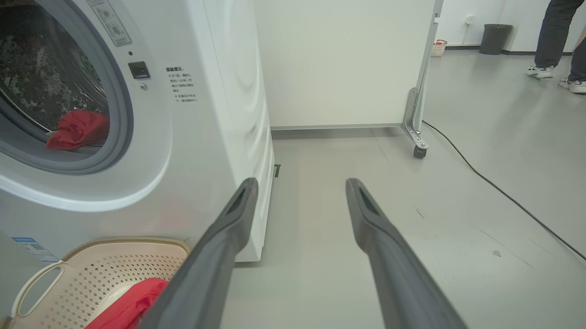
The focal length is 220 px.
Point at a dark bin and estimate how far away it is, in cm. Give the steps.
Location: (494, 39)
Edges: (482, 36), (506, 41)
Apparent size = sqrt((506 - 482)**2 + (41 - 36)**2) = 25 px
Real size ~ 29.4 cm
Depth = focal length * real size / apparent size = 220 * 29.4 / 25 = 258.7 cm
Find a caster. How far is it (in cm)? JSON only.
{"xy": [419, 151], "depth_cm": 84.7}
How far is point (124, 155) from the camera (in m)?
0.361
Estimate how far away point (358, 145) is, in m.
0.991
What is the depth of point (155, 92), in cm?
30.0
